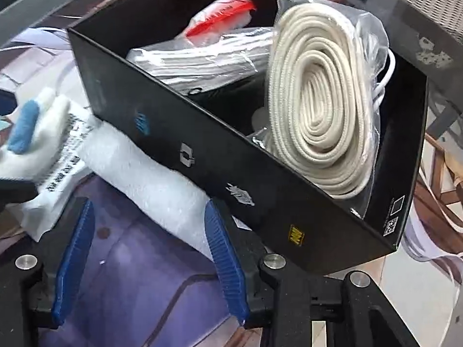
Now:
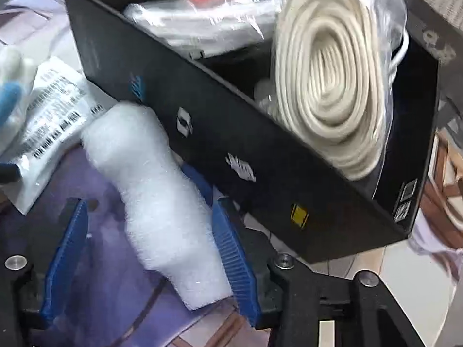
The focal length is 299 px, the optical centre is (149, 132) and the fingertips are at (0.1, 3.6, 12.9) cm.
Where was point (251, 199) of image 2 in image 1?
[252, 220]
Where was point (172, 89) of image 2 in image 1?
[173, 126]
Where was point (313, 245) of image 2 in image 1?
[310, 261]
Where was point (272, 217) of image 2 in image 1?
[272, 237]
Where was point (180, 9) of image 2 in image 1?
[178, 48]
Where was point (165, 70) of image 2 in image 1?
[167, 108]
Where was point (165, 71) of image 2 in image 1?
[167, 109]
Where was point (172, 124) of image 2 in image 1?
[176, 158]
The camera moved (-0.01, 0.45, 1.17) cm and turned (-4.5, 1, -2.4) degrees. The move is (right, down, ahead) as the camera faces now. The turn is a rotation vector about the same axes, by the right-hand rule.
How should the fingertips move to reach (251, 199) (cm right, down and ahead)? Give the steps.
Match in image 1: (252, 220)
Lens distortion: too large to triangulate
Depth ≈ 13.0 cm
Right of the camera ≈ 4.7 cm
Down from the camera ≈ 3.1 cm
Offset = (right, down, depth) - fingertips = (4.7, 3.1, 13.0) - (0.1, 3.6, 12.9) = (4.6, -0.5, 0.1) cm
Between the fingers? maybe
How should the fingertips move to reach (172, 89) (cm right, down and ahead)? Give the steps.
Match in image 1: (173, 126)
Lens distortion: small
Corrected for the turn = (173, 126) rotated by (4.5, -1, 2.4) degrees = (169, 103)
Disparity in y = 103 - 89 = 14 px
Pixels from centre = 103 - 132 = -29 px
Depth = (focal length · move down - pixels from centre · move ahead) / disparity = (299 · 0.45 - (-29) · 1.17) / 14 = (134.55 - (-33.93)) / 14 = 168.48 / 14 = 12.0 cm
Right of the camera = (x - centre x) · depth / focal length = (172 - 149) · 12.0 / 299 = 0.9 cm
Down from the camera = (y - centre y) · depth / focal length = (89 - 132) · 12.0 / 299 = -1.7 cm
Offset = (right, down, depth) - fingertips = (0.9, -1.7, 12.0) - (0.1, 3.6, 12.9) = (0.8, -5.3, -0.9) cm
Between the fingers? no
